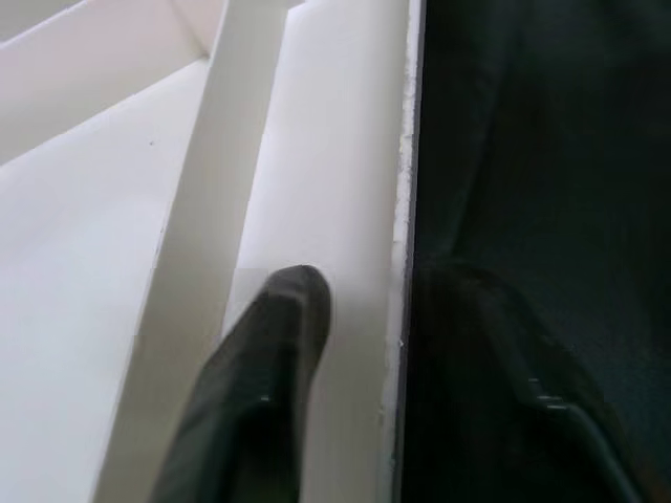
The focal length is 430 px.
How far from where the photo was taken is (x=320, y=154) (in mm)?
157

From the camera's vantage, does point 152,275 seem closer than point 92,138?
Yes

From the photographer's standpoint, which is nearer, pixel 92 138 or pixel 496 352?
pixel 496 352

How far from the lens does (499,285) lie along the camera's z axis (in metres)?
0.081

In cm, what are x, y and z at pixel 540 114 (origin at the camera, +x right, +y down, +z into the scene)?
(6.3, -4.3, 13.3)

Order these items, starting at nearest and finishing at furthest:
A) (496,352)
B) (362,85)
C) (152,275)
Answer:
(496,352)
(152,275)
(362,85)

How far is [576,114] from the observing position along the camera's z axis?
13.0 cm

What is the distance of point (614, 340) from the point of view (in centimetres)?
10.0

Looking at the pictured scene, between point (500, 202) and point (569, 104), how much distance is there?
0.041 m

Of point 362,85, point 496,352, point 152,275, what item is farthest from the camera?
point 362,85

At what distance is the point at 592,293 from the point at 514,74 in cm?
7.7

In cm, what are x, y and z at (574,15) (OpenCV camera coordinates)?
(7.9, -8.0, 14.3)

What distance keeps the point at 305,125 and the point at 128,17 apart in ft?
0.318

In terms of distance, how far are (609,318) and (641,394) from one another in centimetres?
1.8

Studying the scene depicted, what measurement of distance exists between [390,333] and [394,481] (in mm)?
26

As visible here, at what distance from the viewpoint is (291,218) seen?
0.488 feet

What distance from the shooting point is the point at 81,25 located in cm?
18.4

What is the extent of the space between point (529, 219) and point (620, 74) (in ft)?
0.188

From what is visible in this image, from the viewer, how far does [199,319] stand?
0.388 ft

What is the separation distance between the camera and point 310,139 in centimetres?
16.2

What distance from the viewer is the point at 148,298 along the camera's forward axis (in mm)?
102

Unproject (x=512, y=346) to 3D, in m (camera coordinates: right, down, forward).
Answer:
(0.026, 0.014, 0.063)
